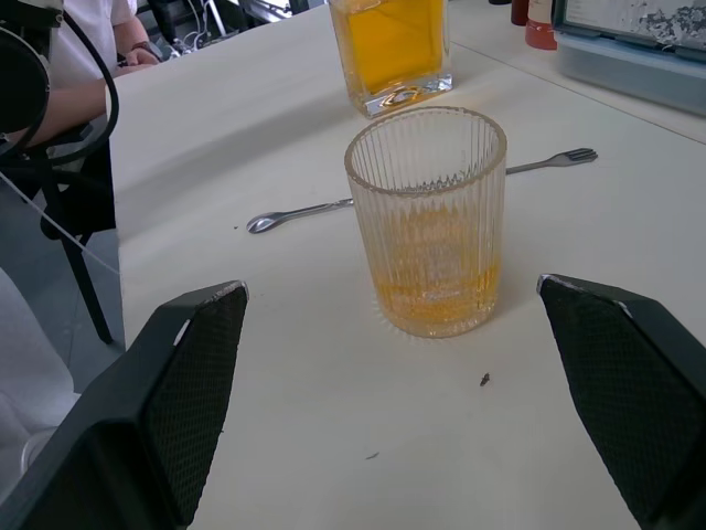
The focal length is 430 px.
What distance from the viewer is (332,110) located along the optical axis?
1.380 feet

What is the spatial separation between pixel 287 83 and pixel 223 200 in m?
0.206

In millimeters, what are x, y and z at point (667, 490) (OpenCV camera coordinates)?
(47, 34, 64)

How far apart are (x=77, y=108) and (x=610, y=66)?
898 millimetres

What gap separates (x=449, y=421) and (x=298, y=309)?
105mm

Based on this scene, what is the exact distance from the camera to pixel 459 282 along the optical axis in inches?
7.64

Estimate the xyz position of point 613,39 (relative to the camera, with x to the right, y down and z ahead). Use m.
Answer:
(0.206, -0.176, 0.341)

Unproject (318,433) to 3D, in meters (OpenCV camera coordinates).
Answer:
(-0.016, 0.078, 0.196)

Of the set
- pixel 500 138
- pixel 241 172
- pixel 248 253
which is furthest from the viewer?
pixel 241 172

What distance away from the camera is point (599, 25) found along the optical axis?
34.4 cm

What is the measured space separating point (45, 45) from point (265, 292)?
0.208 metres

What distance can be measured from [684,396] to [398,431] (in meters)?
0.144

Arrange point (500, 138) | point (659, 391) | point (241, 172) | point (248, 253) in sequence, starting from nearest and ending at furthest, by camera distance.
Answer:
point (659, 391)
point (500, 138)
point (248, 253)
point (241, 172)

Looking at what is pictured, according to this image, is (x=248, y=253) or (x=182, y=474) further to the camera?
(x=248, y=253)

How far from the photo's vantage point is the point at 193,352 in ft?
0.232

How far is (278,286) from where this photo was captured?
0.875ft

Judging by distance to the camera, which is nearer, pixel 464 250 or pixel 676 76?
pixel 464 250

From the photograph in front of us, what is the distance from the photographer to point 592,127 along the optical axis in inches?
12.79

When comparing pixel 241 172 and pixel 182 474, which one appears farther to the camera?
pixel 241 172

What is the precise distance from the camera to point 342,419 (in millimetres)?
199

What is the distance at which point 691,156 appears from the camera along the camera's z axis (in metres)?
0.281

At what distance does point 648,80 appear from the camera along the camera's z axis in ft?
1.047

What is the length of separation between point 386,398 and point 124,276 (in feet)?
0.675
